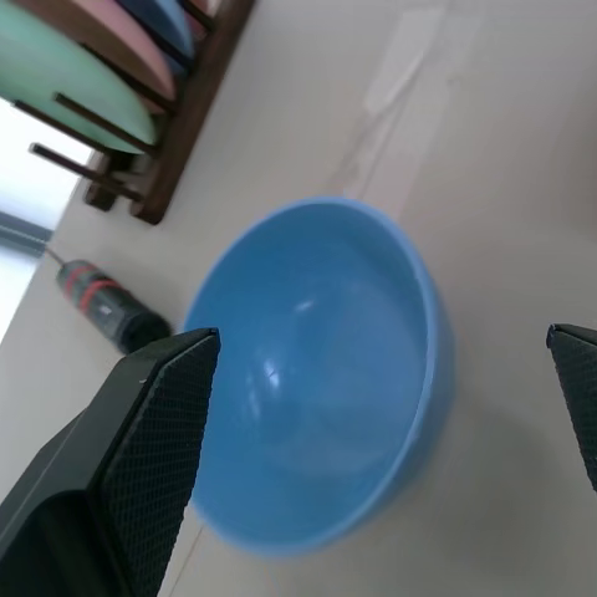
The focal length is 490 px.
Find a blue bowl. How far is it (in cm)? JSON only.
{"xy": [333, 382], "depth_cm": 22.1}
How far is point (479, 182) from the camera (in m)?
0.214
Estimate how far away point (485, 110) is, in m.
0.222
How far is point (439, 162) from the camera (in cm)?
23.1
